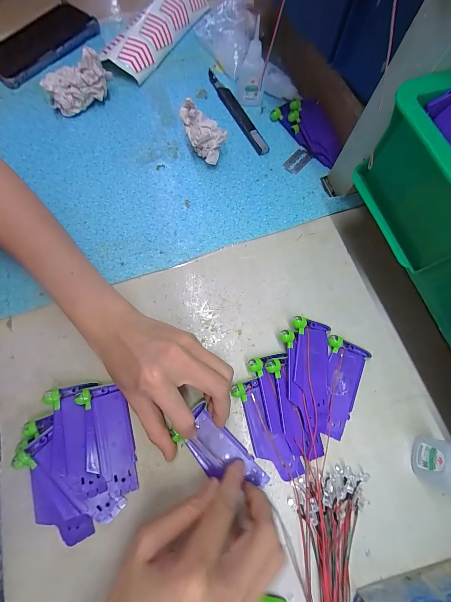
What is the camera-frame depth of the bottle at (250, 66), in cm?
33.5
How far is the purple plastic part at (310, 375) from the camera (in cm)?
24.7
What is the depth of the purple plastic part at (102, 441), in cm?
22.8
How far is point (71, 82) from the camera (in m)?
0.319
